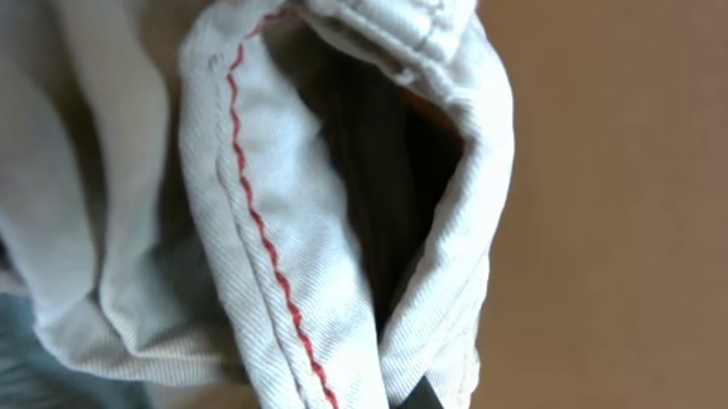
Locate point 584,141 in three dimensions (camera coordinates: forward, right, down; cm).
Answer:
(26.8, 12.2, -3.5)

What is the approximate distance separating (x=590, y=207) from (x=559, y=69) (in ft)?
0.26

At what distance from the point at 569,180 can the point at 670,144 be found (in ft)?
0.17

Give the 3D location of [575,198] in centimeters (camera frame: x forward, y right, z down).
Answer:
(27.6, 12.1, -0.3)

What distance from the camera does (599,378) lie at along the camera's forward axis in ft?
0.94

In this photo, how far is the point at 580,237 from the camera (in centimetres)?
27.8

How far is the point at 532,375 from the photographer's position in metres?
0.31

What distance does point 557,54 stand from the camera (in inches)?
10.44

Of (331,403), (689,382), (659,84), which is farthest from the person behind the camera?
(689,382)

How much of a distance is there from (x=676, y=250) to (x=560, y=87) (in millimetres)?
106

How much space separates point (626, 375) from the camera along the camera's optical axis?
27.8cm

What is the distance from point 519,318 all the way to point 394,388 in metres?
0.25

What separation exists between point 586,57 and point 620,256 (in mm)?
110

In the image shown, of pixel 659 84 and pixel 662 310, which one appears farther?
pixel 662 310

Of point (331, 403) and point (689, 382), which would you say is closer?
point (331, 403)

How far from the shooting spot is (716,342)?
0.25 meters

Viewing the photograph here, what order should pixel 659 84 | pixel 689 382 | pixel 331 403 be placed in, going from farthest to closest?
pixel 689 382 > pixel 659 84 > pixel 331 403

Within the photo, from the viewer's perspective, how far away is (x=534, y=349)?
30.9 centimetres

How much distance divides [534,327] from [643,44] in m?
0.17

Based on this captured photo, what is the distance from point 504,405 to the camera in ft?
1.09

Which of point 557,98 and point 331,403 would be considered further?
point 557,98

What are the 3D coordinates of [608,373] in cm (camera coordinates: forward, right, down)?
(28.4, 14.5, 10.0)

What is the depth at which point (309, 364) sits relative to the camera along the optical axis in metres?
0.07
